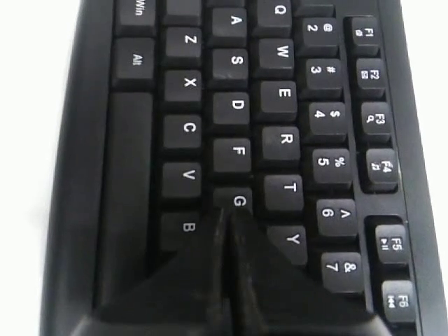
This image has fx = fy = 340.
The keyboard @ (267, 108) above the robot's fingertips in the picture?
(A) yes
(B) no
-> A
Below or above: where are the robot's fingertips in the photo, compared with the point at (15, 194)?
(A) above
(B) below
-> B
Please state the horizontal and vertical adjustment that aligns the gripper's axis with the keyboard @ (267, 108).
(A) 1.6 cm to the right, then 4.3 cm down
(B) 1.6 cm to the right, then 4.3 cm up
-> B
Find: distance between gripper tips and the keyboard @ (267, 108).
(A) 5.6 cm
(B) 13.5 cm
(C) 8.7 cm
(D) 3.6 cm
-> A
